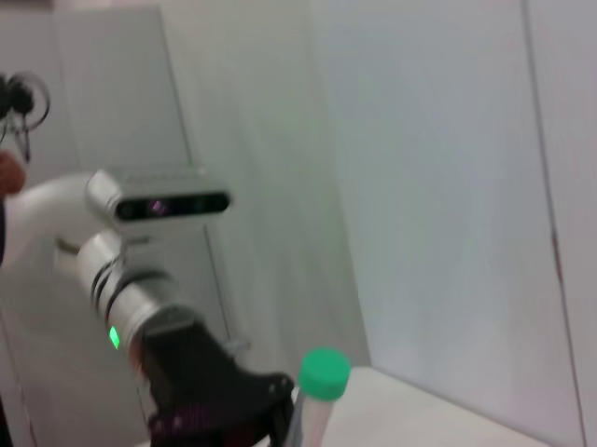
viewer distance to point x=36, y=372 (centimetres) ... 118
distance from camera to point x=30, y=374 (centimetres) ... 117
